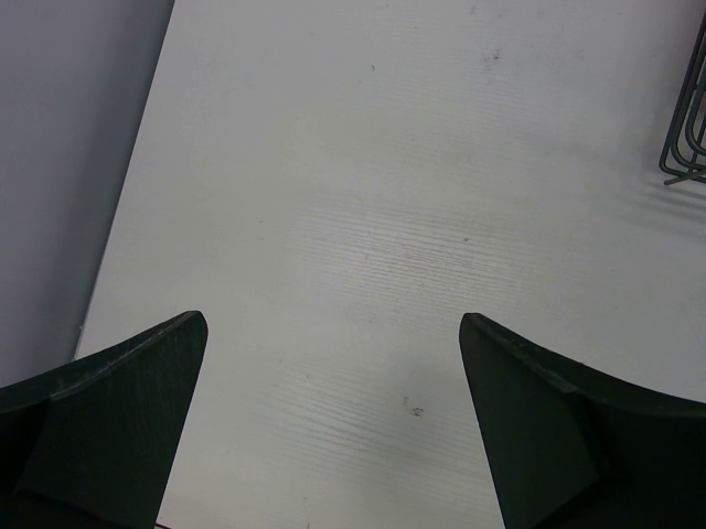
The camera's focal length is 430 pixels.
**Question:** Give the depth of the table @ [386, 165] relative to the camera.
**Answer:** about 337 mm

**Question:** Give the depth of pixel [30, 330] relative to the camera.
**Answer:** about 359 mm

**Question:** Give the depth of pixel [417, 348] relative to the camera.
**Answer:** about 316 mm

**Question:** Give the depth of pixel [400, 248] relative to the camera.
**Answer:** about 327 mm

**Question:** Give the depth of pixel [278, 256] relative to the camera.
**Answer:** about 343 mm

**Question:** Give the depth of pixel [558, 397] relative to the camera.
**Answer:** about 82 mm

